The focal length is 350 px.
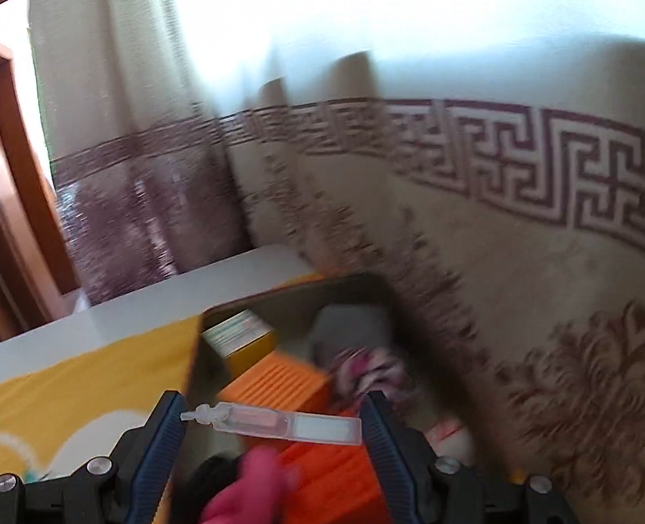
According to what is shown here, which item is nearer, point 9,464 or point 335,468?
point 335,468

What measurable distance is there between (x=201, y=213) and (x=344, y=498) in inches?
19.53

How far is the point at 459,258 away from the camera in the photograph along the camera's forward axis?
181 mm

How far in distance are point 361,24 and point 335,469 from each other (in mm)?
247

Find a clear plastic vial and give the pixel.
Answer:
(279, 422)

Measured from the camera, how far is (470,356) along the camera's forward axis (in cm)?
19.7

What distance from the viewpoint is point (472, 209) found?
15.7cm

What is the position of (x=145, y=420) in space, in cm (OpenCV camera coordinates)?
(-15.4, 13.8, 25.1)

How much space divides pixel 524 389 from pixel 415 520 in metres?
0.143

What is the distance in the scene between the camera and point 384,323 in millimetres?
278

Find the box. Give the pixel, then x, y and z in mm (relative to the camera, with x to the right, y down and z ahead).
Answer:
(239,342), at (-66, 64, 266)

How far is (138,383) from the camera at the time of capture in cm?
29.6

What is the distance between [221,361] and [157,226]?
1.446ft

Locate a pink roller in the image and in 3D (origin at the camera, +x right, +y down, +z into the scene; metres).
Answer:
(240, 509), at (-0.032, 0.103, 0.114)

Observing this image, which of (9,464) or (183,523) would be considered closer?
(183,523)

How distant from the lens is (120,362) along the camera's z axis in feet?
1.087

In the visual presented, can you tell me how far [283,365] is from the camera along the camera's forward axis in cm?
22.1

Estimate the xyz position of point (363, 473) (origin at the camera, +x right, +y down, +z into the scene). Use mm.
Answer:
(21, 92, 131)

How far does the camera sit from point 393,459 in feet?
0.253

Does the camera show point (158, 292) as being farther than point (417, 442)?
Yes
